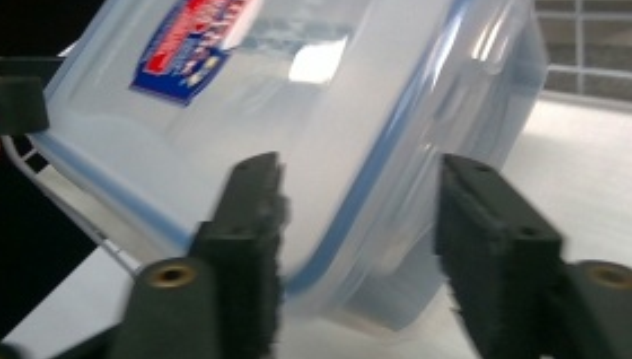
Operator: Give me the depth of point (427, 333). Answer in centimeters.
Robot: 34.8cm.
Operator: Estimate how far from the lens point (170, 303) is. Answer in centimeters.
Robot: 6.3cm.
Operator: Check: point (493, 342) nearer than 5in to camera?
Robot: Yep.
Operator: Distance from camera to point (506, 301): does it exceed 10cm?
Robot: Nope.
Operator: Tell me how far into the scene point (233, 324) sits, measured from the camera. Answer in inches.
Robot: 3.0in.
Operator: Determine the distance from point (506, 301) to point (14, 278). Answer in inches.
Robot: 50.0in.
